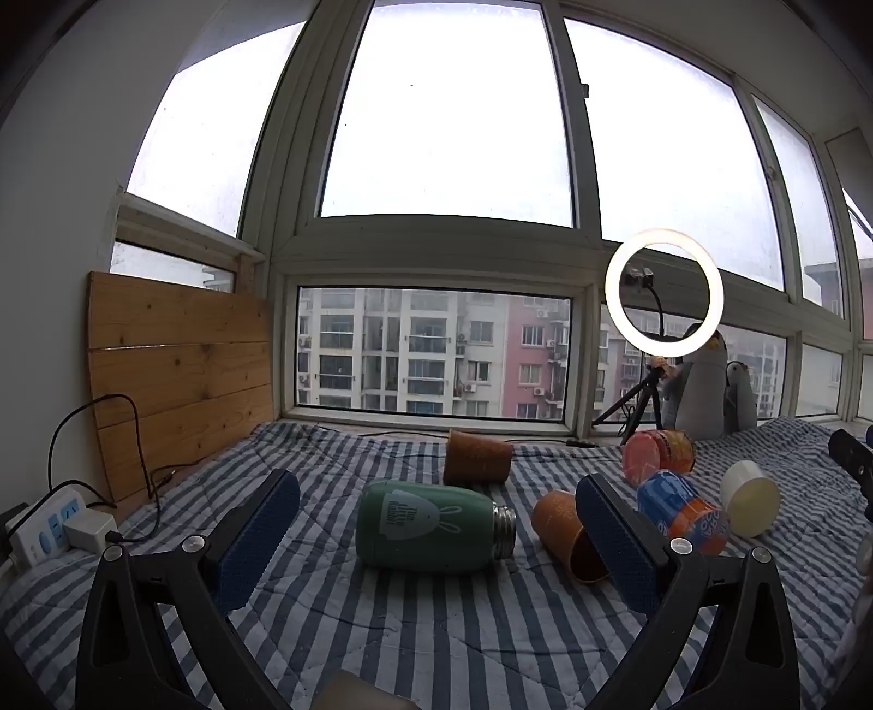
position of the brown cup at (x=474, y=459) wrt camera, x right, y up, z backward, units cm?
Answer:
(4.6, -11.0, -41.1)
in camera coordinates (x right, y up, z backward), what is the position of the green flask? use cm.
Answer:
(-2.0, -11.3, -22.7)
